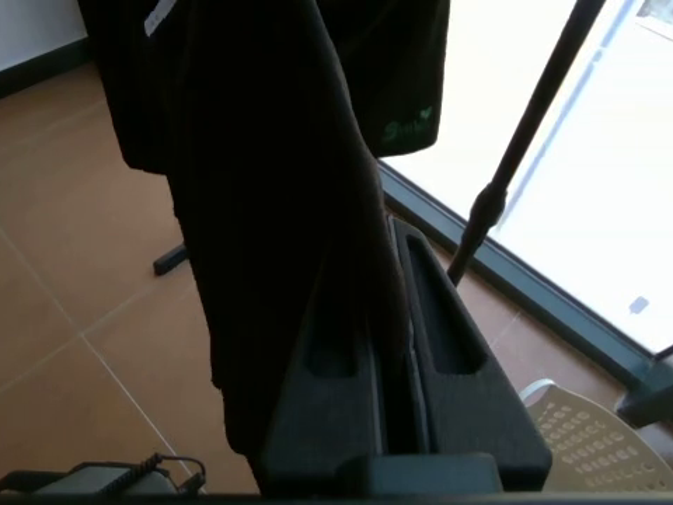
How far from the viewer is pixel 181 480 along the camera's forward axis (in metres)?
1.015

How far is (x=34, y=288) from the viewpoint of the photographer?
1272 millimetres

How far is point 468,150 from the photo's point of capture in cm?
145.9

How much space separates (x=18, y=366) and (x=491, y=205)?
122.3cm

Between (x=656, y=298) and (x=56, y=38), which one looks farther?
(x=56, y=38)

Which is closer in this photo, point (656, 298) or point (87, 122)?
point (656, 298)

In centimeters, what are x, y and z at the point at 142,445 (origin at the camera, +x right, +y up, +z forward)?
(-45.9, -45.7, 106.5)

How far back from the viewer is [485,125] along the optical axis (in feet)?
4.466

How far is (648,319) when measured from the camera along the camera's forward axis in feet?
4.245

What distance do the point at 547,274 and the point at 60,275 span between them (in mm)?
1481

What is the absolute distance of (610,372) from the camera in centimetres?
128.9

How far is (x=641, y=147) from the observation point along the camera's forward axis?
108.6 centimetres

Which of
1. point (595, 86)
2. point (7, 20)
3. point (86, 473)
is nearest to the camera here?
point (86, 473)

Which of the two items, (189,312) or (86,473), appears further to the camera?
(189,312)

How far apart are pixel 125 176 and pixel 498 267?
1274 mm

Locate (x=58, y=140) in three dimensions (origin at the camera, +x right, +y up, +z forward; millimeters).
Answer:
(-992, 398, 1611)

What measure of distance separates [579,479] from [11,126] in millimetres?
2081

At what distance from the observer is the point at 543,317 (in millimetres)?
1362

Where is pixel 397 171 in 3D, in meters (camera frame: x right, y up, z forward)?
(0.227, 0.297, 1.672)

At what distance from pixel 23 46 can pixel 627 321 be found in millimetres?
2276

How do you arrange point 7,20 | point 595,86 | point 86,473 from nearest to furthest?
point 86,473 → point 595,86 → point 7,20

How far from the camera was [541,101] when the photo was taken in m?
0.384

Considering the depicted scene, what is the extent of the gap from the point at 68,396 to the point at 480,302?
116.4 centimetres
